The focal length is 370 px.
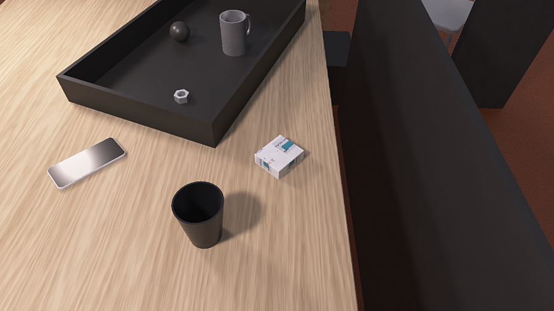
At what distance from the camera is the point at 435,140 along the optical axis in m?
0.846

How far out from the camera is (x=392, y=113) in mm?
1159

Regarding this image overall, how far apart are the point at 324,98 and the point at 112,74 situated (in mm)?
557

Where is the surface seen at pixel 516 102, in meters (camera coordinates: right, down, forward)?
(1.519, -0.335, 2.320)

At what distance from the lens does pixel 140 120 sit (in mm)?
830

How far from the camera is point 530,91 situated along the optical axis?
2398 millimetres

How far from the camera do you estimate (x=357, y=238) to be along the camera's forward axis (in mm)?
1611

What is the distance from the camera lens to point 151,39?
3.526 ft

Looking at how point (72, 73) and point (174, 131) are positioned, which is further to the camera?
point (72, 73)

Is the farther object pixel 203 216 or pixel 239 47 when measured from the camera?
pixel 239 47

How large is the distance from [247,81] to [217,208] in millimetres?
347

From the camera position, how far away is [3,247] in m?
0.633

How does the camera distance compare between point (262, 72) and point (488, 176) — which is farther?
point (262, 72)

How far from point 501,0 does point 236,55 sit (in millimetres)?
1480

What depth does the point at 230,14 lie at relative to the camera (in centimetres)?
100.2

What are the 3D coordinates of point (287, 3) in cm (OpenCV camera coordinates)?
(3.2, -47.3, 113.6)

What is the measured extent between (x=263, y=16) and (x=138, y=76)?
0.456 metres
